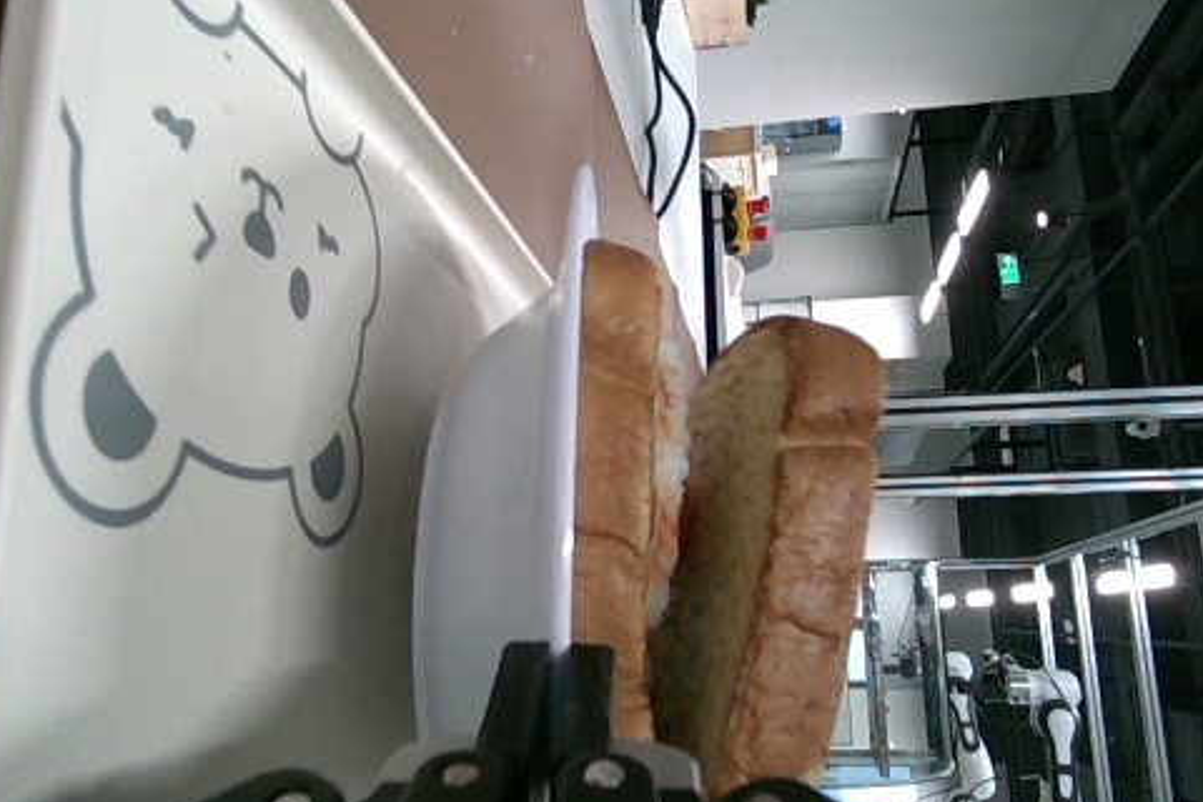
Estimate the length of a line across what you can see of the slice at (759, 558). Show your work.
Physical span ≈ 3.4 cm
Edge pixels: (683, 547), (859, 574)
Span in the image = sqrt((859 - 683)^2 + (574 - 547)^2) = 178 px
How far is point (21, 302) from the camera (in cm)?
12.7
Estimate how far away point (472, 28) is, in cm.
34.8
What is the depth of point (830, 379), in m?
0.181
